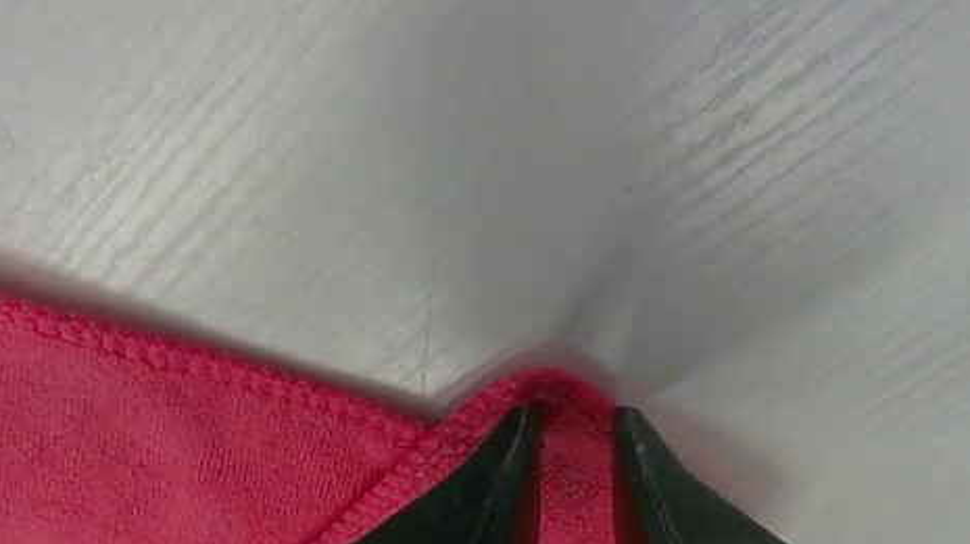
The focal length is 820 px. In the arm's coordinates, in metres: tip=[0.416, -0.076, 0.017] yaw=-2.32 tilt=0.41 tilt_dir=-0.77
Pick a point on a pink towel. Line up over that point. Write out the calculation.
Pink towel: pixel (61, 434)
Spot straight below the gripper: (574, 412)
Error right in the image ≈ -0.097 m
Error up in the image ≈ -0.004 m
Image right, in the arm's axes = (cos(yaw), sin(yaw)) = (cos(-2.32), sin(-2.32)) = (-0.681, -0.732)
Image up, in the arm's axes = (-sin(yaw), cos(yaw)) = (0.732, -0.681)
Move = error right · image right + error up · image up = -0.097 · (-0.681, -0.732) + (-0.004) · (0.732, -0.681) = (0.063, 0.074) m
New position = tip + move = (0.416, -0.076) + (0.063, 0.074) = (0.479, -0.002) m
Distance to move = √(0.063² + 0.074²) = 0.097 m
Lined up to begin with (within 0.02 m)? 0.097 ≥ 0.02, so no
